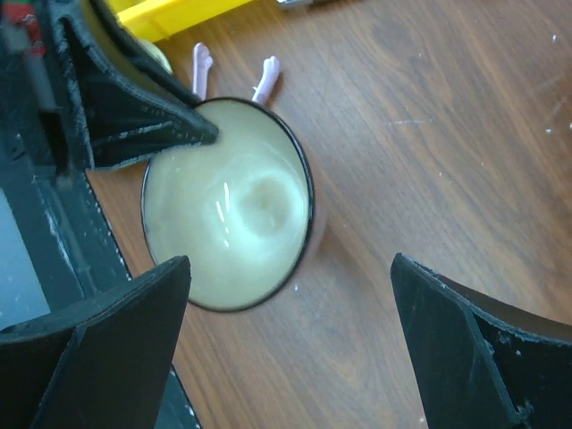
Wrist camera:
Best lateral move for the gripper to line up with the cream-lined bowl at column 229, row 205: left.
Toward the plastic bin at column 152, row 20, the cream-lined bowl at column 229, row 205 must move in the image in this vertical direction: up.
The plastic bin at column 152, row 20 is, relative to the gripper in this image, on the left.
